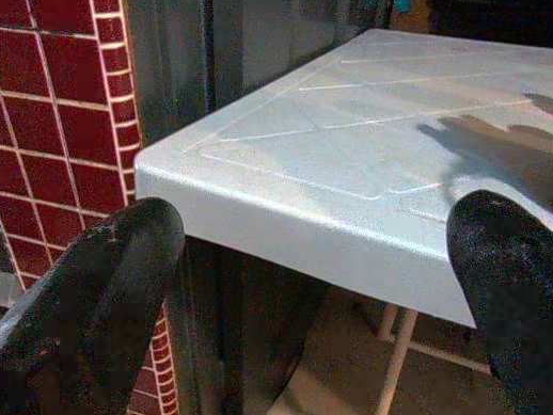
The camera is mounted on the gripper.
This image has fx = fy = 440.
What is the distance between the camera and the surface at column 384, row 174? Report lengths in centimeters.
28.6 centimetres
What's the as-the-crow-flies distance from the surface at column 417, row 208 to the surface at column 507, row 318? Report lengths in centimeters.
18.2 centimetres
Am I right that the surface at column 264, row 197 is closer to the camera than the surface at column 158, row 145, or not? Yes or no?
Yes
